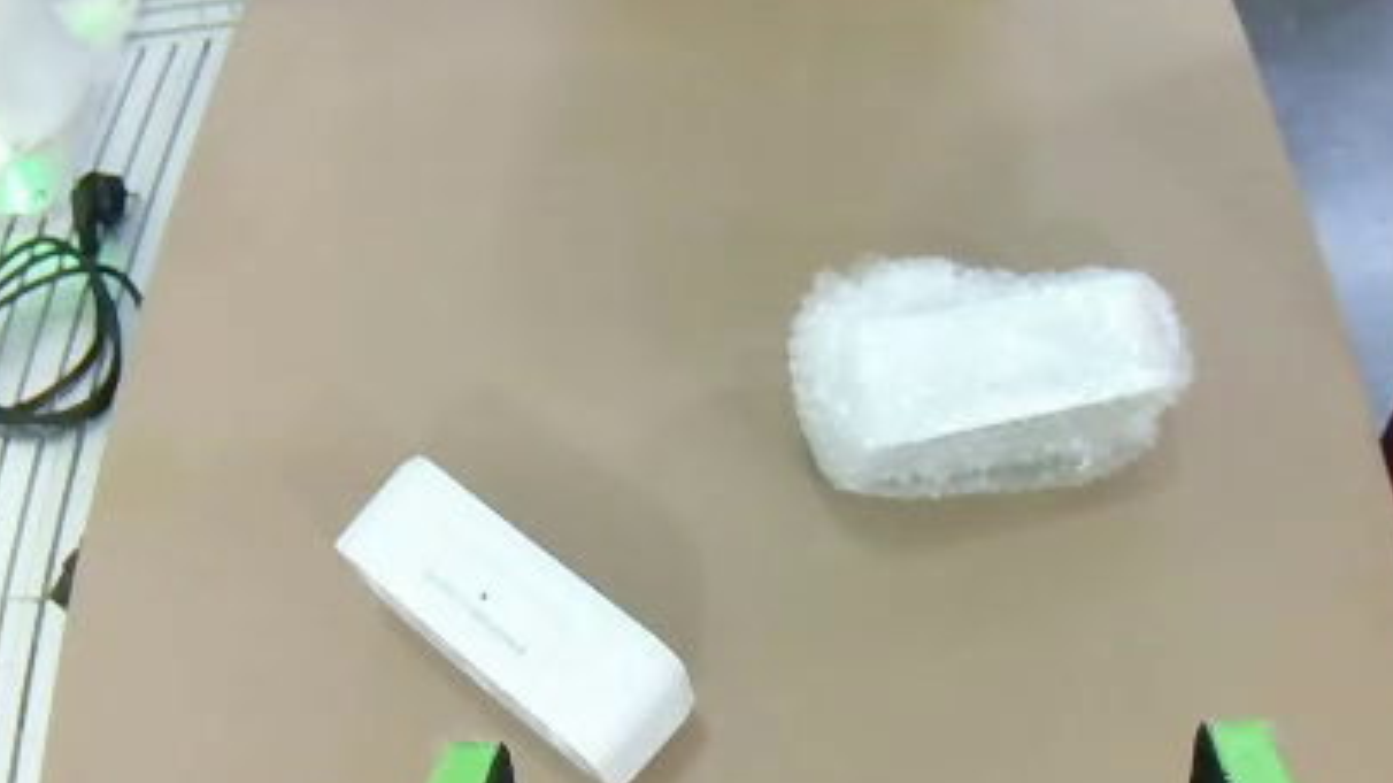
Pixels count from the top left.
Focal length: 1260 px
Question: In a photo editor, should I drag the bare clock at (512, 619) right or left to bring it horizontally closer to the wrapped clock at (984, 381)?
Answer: right

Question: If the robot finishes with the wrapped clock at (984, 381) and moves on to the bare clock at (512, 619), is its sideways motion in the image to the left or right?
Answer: left

